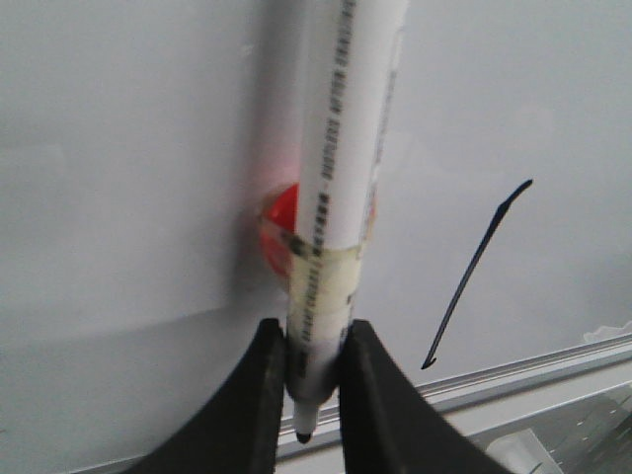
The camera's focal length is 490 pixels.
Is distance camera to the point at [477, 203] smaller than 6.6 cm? No
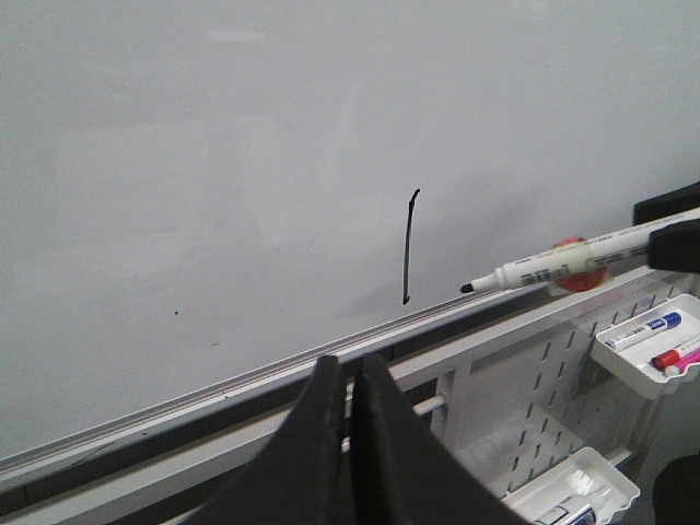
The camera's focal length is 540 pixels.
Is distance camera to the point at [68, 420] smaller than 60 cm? Yes
